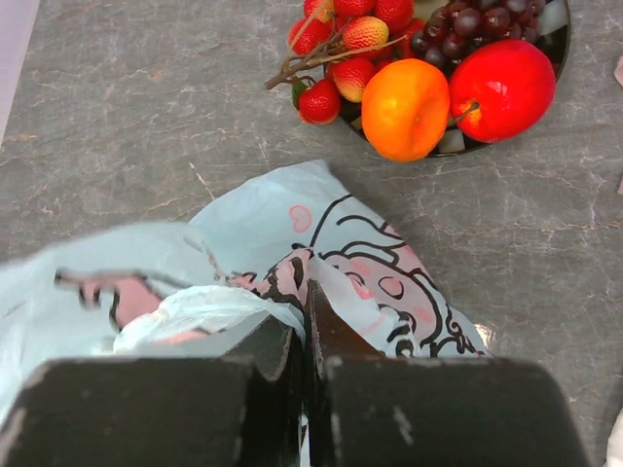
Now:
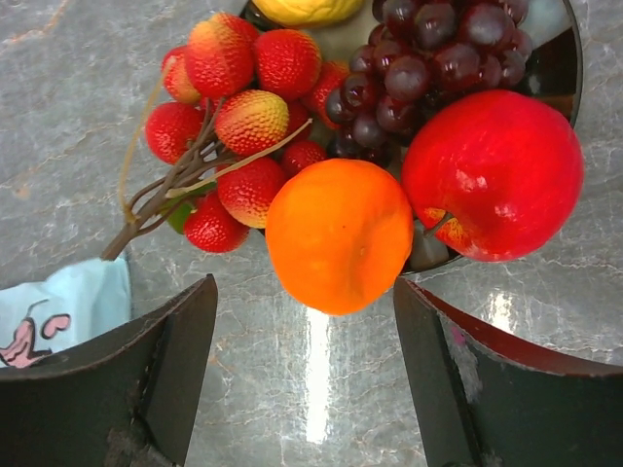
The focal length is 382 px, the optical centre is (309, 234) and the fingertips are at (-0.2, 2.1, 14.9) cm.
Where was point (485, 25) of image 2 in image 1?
[516, 1]
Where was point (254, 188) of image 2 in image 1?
[360, 71]
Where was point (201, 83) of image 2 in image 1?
[344, 3]
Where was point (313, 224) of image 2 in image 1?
[393, 94]
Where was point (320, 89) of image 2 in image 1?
[408, 30]
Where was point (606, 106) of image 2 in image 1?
[580, 81]
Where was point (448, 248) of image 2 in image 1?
[465, 141]
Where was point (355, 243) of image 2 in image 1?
[416, 111]
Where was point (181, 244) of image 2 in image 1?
[274, 129]
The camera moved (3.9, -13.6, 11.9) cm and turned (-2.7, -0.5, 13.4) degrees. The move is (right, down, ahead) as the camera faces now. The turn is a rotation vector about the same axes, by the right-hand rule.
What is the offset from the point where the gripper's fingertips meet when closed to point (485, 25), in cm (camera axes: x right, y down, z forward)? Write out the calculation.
Same point in image 1: (516, 1)
Lens distortion: small
Corrected for the turn = (516, 1) rotated by (2.7, 0.5, -13.4) degrees = (463, -70)
Parallax in y = -70 - 25 = -95 px
Pixels from centre = -70 - 234 = -304 px
Depth = (focal length * move down - pixels from centre * move ahead) / parallax = (382 * (-13.6) - (-304) * 11.9) / (-95) = (-5195.2 - (-3617.6)) / (-95) = -1577.6 / (-95) = 16.6 cm
Right of the camera = (x - centre x) * depth / focal length = (485 - 309) * 16.6 / 382 = 7.6 cm
Down from the camera = (y - centre y) * depth / focal length = (25 - 234) * 16.6 / 382 = -9.1 cm
From the fingertips = (right, down, depth) - fingertips = (7.6, -9.1, 16.6) - (-0.2, 2.1, 14.9) = (7.8, -11.2, 1.7) cm
Between the fingers? no
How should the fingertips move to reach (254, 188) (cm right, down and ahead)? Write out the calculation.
Same point in image 1: (360, 71)
Lens distortion: small
Corrected for the turn = (360, 71) rotated by (2.7, 0.5, -13.4) degrees = (322, 41)
Parallax in y = 41 - 188 = -147 px
Pixels from centre = 41 - 234 = -193 px
Depth = (focal length * move down - pixels from centre * move ahead) / parallax = (382 * (-13.6) - (-193) * 11.9) / (-147) = (-5195.2 - (-2296.7)) / (-147) = -2898.5 / (-147) = 19.7 cm
Right of the camera = (x - centre x) * depth / focal length = (254 - 309) * 19.7 / 382 = -2.8 cm
Down from the camera = (y - centre y) * depth / focal length = (188 - 234) * 19.7 / 382 = -2.4 cm
From the fingertips = (right, down, depth) - fingertips = (-2.8, -2.4, 19.7) - (-0.2, 2.1, 14.9) = (-2.6, -4.5, 4.8) cm
Between the fingers? no
